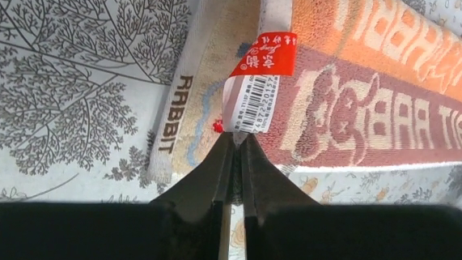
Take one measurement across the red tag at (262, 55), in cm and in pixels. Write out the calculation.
Real span ≈ 1.7 cm
Edges: (262, 33), (263, 75)
Apparent span = √((263 - 262)² + (75 - 33)²) = 42 px
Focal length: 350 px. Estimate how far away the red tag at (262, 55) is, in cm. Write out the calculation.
Distance from the camera = focal length × real span / apparent span = 350 × 1.7 / 42 = 14.2 cm
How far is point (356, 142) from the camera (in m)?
0.24
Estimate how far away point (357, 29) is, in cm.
19.7
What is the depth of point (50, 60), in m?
0.14
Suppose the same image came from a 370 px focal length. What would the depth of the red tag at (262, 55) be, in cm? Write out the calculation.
Distance from the camera = focal length × real span / apparent span = 370 × 1.7 / 42 = 15.0 cm
